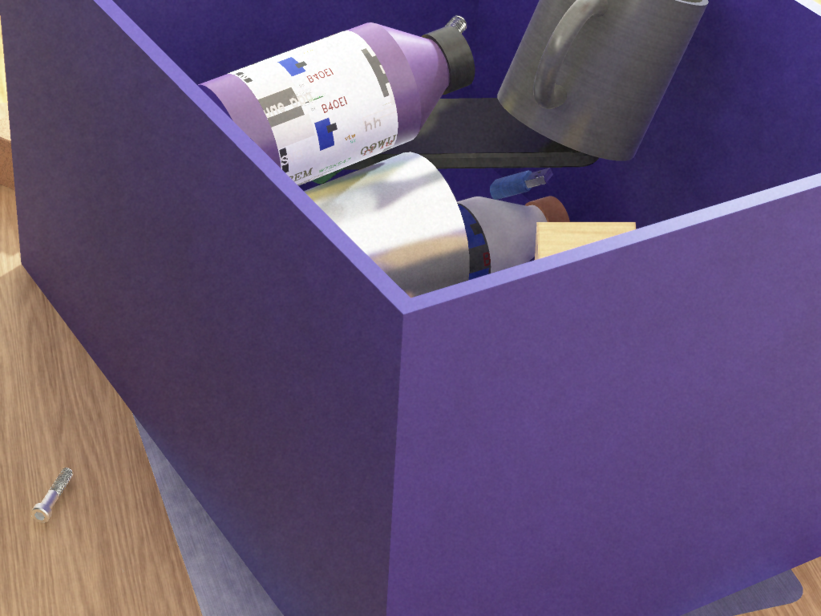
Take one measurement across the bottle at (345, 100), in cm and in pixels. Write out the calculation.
Physical size ≈ 5.8 cm
Opposite edges: (323, 38), (367, 157)
Size in the image = √((367 − 323)² + (157 − 38)²) = 127 px
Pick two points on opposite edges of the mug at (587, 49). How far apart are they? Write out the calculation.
Physical size ≈ 7.3 cm
Opposite edges: (530, 21), (667, 88)
Size in the image = √((667 − 530)² + (88 − 21)²) = 153 px
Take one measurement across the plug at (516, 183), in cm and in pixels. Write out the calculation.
Physical size ≈ 3.6 cm
Opposite edges: (490, 191), (552, 174)
Size in the image = √((552 − 490)² + (191 − 174)²) = 64 px
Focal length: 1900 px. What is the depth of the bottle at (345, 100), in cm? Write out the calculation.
Distance = focal length × physical size / size in the image = 1900 × 5.8 / 127 = 86.8 cm
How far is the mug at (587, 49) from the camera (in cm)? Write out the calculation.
Distance = focal length × physical size / size in the image = 1900 × 7.3 / 153 = 90.7 cm
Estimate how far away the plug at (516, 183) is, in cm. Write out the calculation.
Distance = focal length × physical size / size in the image = 1900 × 3.6 / 64 = 106.9 cm
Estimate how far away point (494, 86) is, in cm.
114.1
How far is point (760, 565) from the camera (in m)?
0.875
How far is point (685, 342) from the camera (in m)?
0.757
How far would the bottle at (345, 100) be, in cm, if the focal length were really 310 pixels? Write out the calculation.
Distance = focal length × physical size / size in the image = 310 × 5.8 / 127 = 14.2 cm
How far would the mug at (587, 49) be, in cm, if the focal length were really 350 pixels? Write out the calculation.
Distance = focal length × physical size / size in the image = 350 × 7.3 / 153 = 16.7 cm
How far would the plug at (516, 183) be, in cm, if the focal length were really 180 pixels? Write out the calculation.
Distance = focal length × physical size / size in the image = 180 × 3.6 / 64 = 10.1 cm
